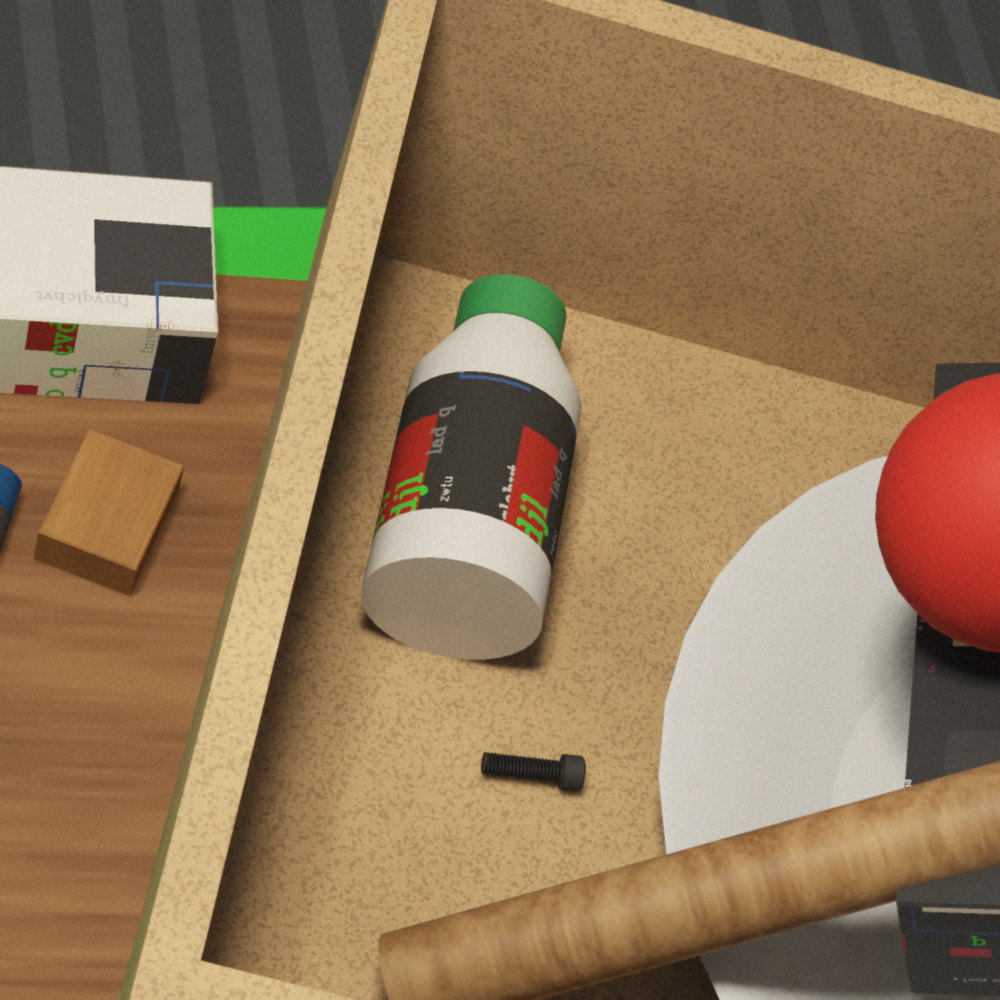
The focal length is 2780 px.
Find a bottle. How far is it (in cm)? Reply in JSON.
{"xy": [478, 479], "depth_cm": 70.7}
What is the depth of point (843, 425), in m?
0.805
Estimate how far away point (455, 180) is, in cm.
76.7
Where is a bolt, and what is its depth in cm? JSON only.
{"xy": [538, 769], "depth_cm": 71.3}
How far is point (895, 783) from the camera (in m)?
0.739
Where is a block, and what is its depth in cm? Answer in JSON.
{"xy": [108, 512], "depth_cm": 71.8}
